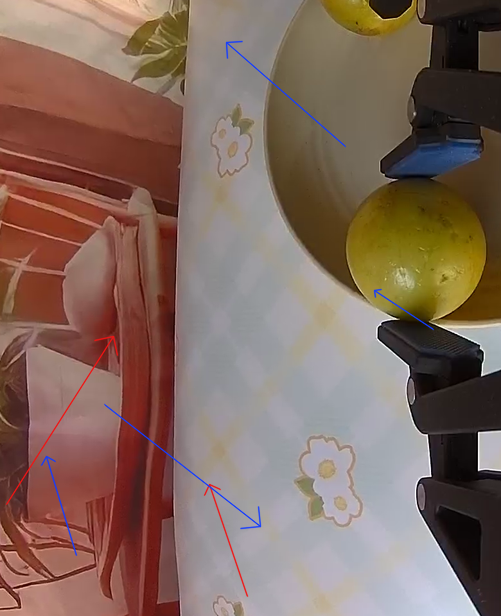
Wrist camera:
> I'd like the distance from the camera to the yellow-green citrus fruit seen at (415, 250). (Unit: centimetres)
13.0 cm.
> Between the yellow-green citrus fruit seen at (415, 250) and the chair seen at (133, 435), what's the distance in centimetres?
33.1 cm.
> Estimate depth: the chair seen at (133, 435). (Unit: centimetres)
39.8 cm.
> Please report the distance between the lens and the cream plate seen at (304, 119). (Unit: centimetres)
22.3 cm.
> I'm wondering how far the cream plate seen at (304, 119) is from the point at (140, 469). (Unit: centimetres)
32.2 cm.
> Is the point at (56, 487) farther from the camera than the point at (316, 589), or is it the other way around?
The point at (56, 487).
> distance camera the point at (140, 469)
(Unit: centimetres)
40.3 cm.
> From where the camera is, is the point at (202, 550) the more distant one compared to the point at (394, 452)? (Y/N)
Y.
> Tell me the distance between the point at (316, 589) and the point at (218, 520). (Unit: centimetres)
7.8 cm.
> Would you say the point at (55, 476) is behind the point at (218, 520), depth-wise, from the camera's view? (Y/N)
Y.
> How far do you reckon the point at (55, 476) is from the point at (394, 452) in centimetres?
27.3 cm.
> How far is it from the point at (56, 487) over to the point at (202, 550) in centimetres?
13.8 cm.
